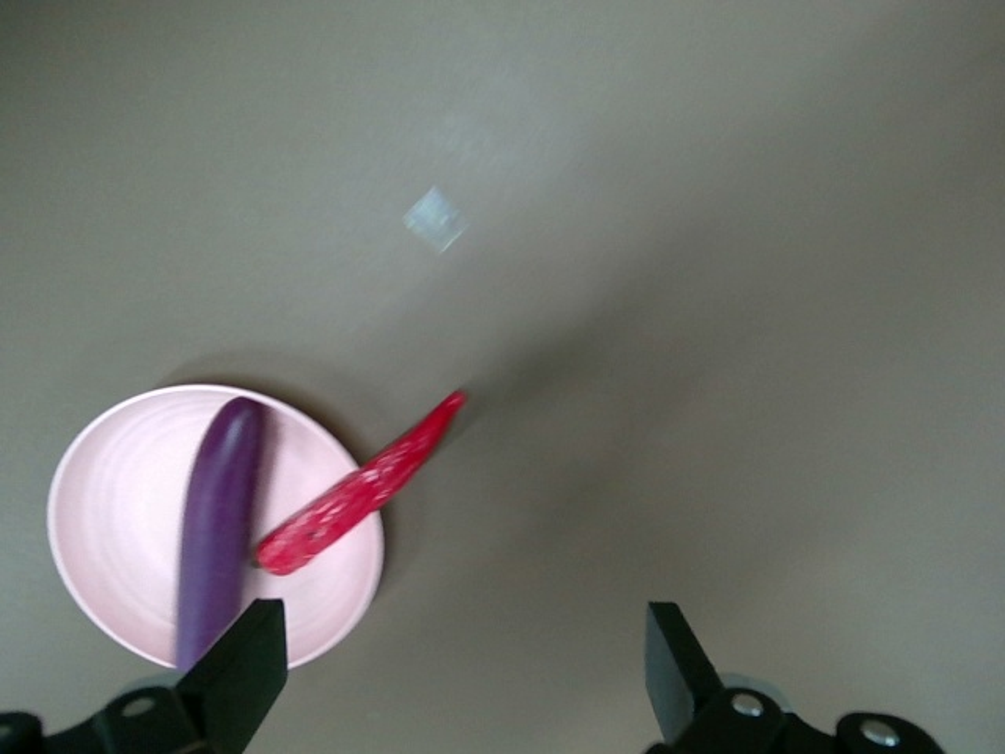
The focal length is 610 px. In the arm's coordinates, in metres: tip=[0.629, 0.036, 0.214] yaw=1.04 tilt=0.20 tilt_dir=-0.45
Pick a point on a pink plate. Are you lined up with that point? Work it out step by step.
Pink plate: pixel (116, 495)
Going straight down, the gripper lands at: (484, 384)
Offset right in the picture ≈ -0.235 m
Offset up in the picture ≈ -0.065 m
Picture right, in the arm's axes = (cos(yaw), sin(yaw)) = (cos(1.04), sin(1.04)) = (0.506, 0.862)
Picture up, in the arm's axes = (-sin(yaw), cos(yaw)) = (-0.862, 0.506)
Move = offset right × picture right + offset up × picture up = -0.235 × (0.506, 0.862) + (-0.065) × (-0.862, 0.506) = (-0.063, -0.235) m
Target = tip + move = (0.629, 0.036) + (-0.063, -0.235) = (0.566, -0.199) m
Length of the move = √((-0.063)² + (-0.235)²) = 0.243 m
Lined up (within 0.02 m)? 0.243 ≥ 0.02, so no
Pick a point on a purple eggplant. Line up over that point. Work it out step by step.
Purple eggplant: pixel (228, 459)
Going straight down, the gripper lands at: (484, 384)
Offset right in the picture ≈ -0.146 m
Offset up in the picture ≈ -0.030 m
Picture right, in the arm's axes = (cos(yaw), sin(yaw)) = (cos(1.04), sin(1.04)) = (0.506, 0.862)
Picture up, in the arm's axes = (-sin(yaw), cos(yaw)) = (-0.862, 0.506)
Move = offset right × picture right + offset up × picture up = -0.146 × (0.506, 0.862) + (-0.030) × (-0.862, 0.506) = (-0.048, -0.141) m
Target = tip + move = (0.629, 0.036) + (-0.048, -0.141) = (0.581, -0.105) m
Length of the move = √((-0.048)² + (-0.141)²) = 0.149 m
Lined up to begin with (within 0.02 m)? 0.149 ≥ 0.02, so no
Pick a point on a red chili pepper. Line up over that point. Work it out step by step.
Red chili pepper: pixel (311, 530)
Going straight down, the gripper lands at: (484, 384)
Offset right in the picture ≈ -0.103 m
Offset up in the picture ≈ -0.077 m
Picture right, in the arm's axes = (cos(yaw), sin(yaw)) = (cos(1.04), sin(1.04)) = (0.506, 0.862)
Picture up, in the arm's axes = (-sin(yaw), cos(yaw)) = (-0.862, 0.506)
Move = offset right × picture right + offset up × picture up = -0.103 × (0.506, 0.862) + (-0.077) × (-0.862, 0.506) = (0.014, -0.128) m
Target = tip + move = (0.629, 0.036) + (0.014, -0.128) = (0.643, -0.092) m
Length of the move = √(0.014² + (-0.128)²) = 0.129 m
Lined up to begin with (within 0.02 m)? 0.129 ≥ 0.02, so no
